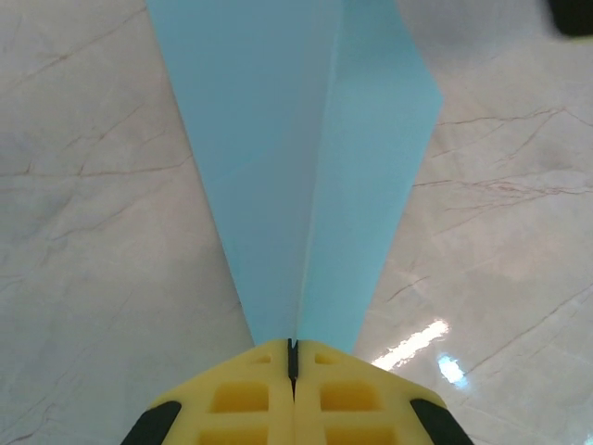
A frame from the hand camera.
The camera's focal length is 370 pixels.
The actual distance between the paper plane located at (x=296, y=167) and the surface at (x=294, y=311) is close to 0.05 m.
The actual distance between the surface at (x=260, y=265) and the surface at (x=66, y=377) is close to 0.07 m.
The actual distance between the surface at (x=437, y=298) and the surface at (x=456, y=42) is close to 0.11 m.
The actual distance between the surface at (x=513, y=378) and the surface at (x=448, y=72) is close to 0.12 m.
